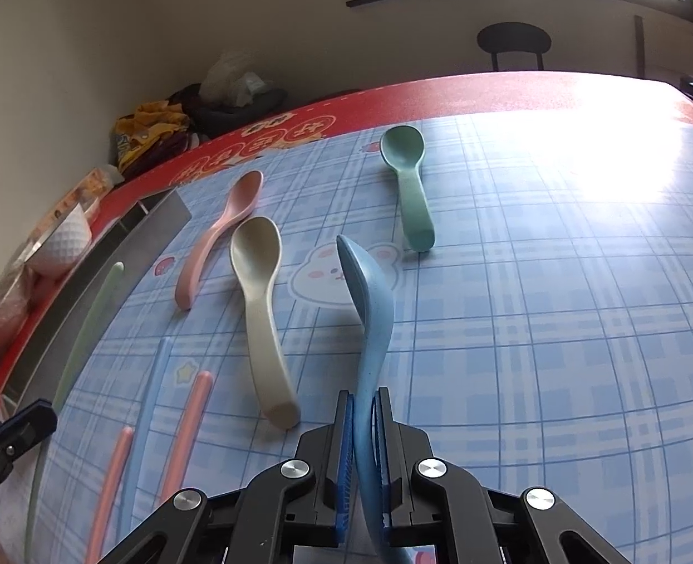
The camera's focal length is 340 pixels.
Please estimate how far the point at <462, 304> lies from the point at <285, 263>. Give it in mm. Answer: about 116 millimeters
Who is nearer to the camera, the point at <389, 159> or the point at <471, 527>? Answer: the point at <471, 527>
Determine whether the point at <140, 293> is located at a distance greater than 200 millimeters from the camera. Answer: yes
need distance the point at <240, 312> to the point at <389, 159>
Give it in mm. Answer: about 158 millimeters
the depth at the point at <240, 312>? Give it in mm. Answer: about 198 millimeters
what depth is the point at <417, 171> at
Give it in mm. Answer: about 213 millimeters
How far is it from the point at <417, 171> over to the point at <471, 527>? Give it in mm. Answer: about 202 millimeters
I wonder if the point at <285, 263> is further away from the camera than the point at <462, 304>. Answer: yes
